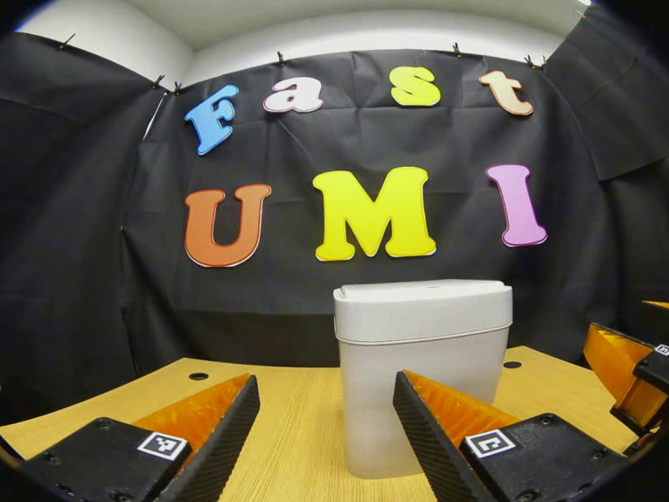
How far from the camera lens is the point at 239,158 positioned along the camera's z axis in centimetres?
83.3

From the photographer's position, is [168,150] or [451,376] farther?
[168,150]

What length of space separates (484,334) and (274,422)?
1.227ft

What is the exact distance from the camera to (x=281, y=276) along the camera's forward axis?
2.470 feet

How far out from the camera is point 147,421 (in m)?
0.073

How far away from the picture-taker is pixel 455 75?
78.3cm

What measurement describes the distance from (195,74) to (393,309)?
1.397 m

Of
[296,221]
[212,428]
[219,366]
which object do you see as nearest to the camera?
[212,428]

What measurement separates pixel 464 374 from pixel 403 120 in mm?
835

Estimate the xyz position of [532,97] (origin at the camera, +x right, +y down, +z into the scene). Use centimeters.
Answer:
(75.5, -67.7, 70.7)

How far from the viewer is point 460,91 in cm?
76.7

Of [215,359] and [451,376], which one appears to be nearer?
[451,376]

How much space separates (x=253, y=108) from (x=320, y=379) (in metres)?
0.990

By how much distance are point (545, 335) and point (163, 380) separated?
1.039 meters

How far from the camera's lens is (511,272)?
67.3 centimetres

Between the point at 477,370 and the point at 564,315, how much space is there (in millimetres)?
679

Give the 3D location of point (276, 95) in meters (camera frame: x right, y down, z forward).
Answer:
(-0.203, -0.634, 0.845)

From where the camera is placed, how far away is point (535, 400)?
0.341 m

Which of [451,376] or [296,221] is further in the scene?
[296,221]

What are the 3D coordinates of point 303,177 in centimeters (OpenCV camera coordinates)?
(-9.3, -24.7, 80.1)

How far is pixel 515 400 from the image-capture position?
1.187 ft

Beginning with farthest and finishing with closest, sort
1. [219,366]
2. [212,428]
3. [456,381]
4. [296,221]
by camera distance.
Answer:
[296,221], [219,366], [456,381], [212,428]

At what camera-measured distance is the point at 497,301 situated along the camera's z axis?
0.740 feet
